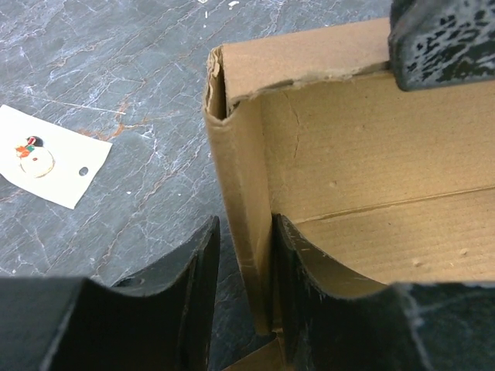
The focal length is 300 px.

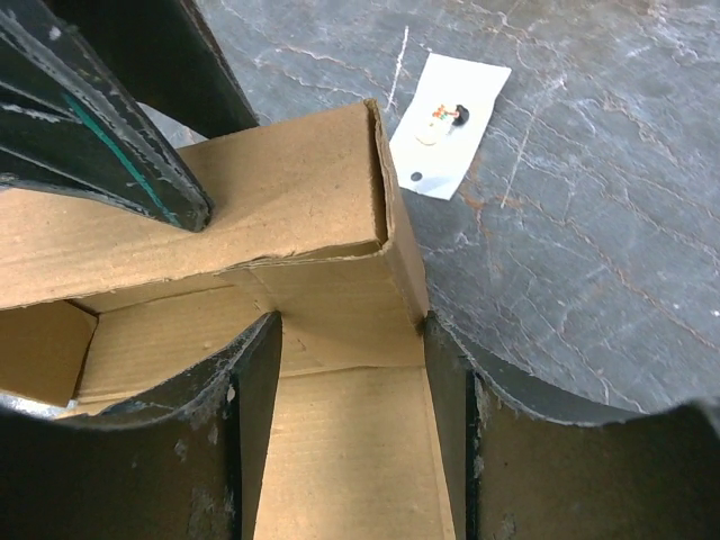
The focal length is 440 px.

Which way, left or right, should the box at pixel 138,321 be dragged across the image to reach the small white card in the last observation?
right
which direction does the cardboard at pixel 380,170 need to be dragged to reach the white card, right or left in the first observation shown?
left
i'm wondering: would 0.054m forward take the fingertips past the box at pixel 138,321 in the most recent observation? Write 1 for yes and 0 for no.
1
